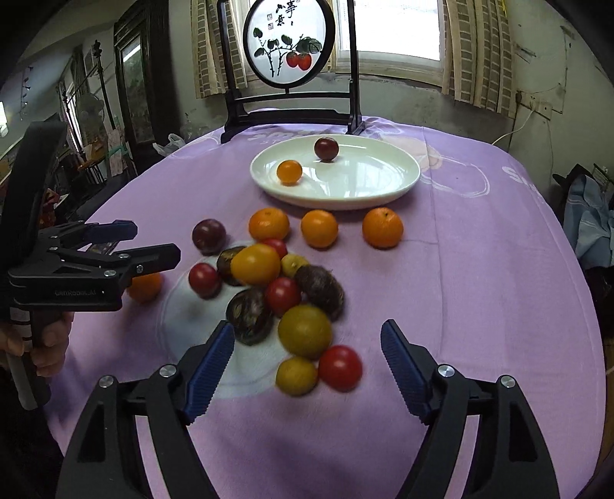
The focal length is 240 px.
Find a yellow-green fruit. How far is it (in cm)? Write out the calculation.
Position in the image: (291, 262)
Endpoints: (283, 272), (301, 256)
Apparent size = sqrt((301 - 283)^2 + (272 - 256)^2) = 24 px
Actual size ≈ 2.2 cm
Distance = focal length * actual size / apparent size = 240 * 2.2 / 24 = 22.0 cm
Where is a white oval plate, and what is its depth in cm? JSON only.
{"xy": [369, 174], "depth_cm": 34.4}
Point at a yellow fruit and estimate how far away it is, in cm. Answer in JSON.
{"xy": [297, 375], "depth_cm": 13.7}
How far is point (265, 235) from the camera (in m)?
0.236
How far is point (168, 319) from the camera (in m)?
0.195
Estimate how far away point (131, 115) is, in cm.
115.3
